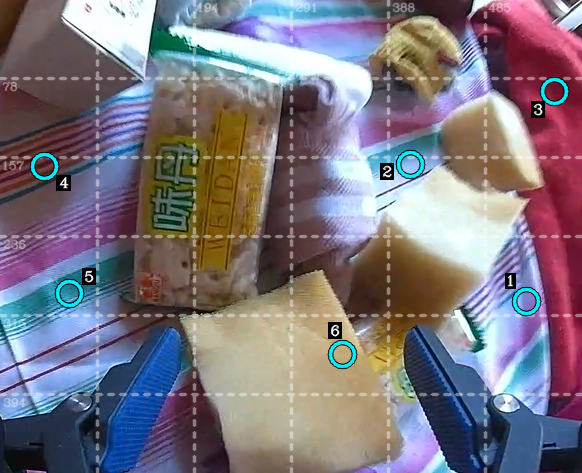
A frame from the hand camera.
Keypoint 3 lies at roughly 270 millimetres from the camera.
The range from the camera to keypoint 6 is 123 millimetres.
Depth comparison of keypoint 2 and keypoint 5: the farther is keypoint 2.
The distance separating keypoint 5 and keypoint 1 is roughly 287 millimetres.
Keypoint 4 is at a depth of 142 millimetres.
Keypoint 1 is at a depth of 230 millimetres.
